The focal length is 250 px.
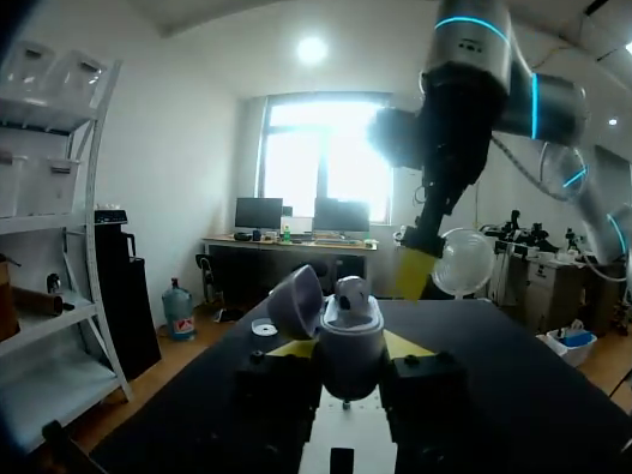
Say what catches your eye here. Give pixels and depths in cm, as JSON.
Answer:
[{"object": "case", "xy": [350, 333], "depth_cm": 8.7}]

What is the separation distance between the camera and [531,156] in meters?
1.996

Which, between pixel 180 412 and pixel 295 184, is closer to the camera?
pixel 180 412

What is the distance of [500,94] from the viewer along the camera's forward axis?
0.499ft

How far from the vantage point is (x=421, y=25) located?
1.296 metres

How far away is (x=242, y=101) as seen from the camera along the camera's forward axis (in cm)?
290.8

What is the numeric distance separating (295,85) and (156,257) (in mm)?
2369

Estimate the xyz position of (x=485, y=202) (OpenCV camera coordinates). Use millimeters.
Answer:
(1955, -415, 2448)

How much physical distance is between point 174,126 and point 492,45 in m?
2.439

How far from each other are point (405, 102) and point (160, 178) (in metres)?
2.728

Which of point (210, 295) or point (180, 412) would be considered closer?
point (180, 412)

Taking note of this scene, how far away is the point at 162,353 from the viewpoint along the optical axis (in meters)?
1.482

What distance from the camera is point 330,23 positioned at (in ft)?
4.777

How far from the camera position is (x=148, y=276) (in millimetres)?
1768

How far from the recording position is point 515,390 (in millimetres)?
232

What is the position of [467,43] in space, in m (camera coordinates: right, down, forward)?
(0.128, -0.177, 0.146)

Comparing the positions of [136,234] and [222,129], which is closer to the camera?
[136,234]

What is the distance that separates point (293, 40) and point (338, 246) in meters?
1.904
